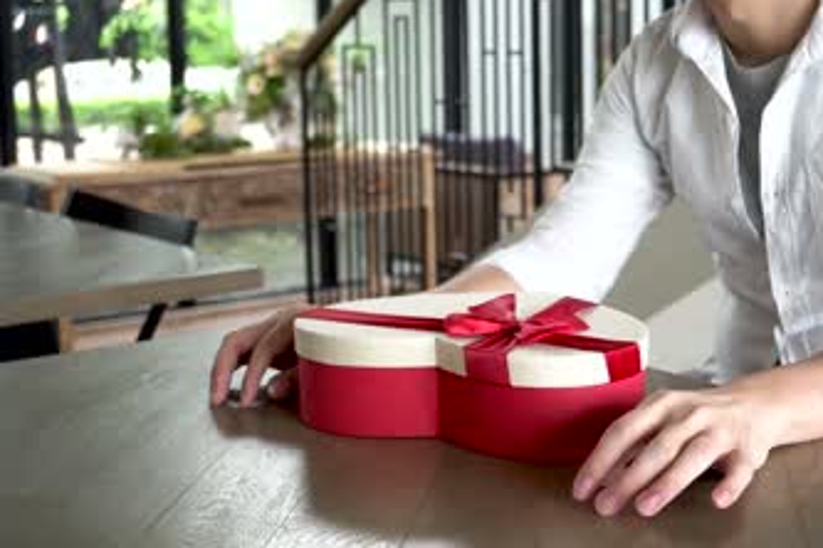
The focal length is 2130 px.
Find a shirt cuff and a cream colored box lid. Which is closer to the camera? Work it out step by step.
Shirt cuff: at (537, 272), depth ≈ 210.4 cm
Cream colored box lid: at (451, 346), depth ≈ 161.2 cm
Compare the depths: 161.2 < 210.4
Closer: cream colored box lid
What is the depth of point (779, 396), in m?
1.60
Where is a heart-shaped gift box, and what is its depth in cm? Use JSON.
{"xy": [473, 371], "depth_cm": 159.7}
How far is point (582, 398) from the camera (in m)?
1.58
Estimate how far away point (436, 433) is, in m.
1.63
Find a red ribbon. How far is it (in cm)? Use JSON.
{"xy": [505, 334], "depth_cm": 162.8}
